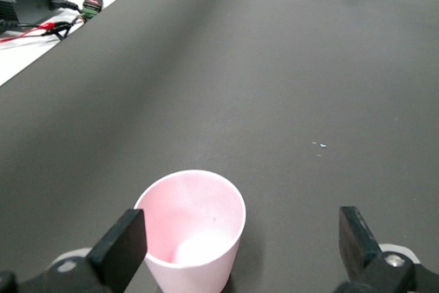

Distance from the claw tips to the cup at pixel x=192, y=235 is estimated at 147 millimeters.
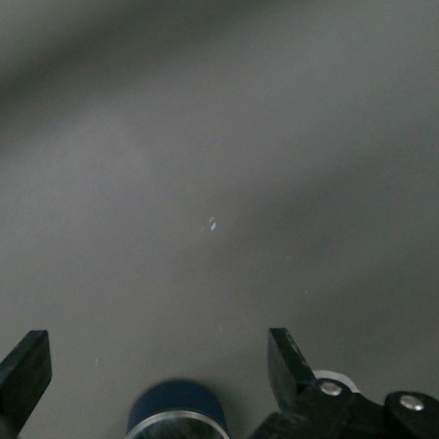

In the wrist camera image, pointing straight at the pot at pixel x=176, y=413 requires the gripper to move down.
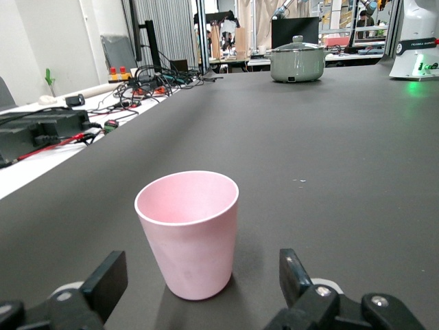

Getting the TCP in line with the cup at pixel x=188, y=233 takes 11 millimeters left and 21 millimeters up.
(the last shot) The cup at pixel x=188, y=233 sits 167 millimeters from the camera.
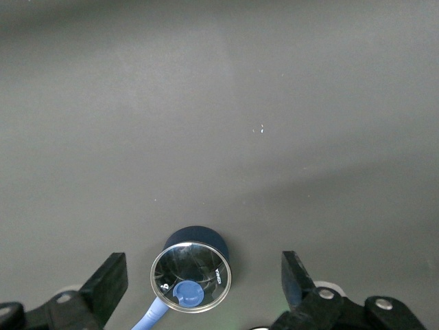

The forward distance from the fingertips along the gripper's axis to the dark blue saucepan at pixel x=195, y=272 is 380 millimeters.
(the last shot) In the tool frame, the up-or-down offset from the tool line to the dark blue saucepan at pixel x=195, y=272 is 191 millimeters down.
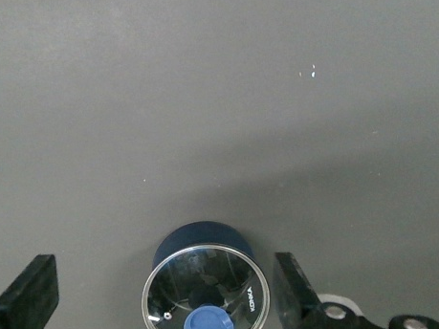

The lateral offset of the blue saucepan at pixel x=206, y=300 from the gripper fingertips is 31 millimeters right.
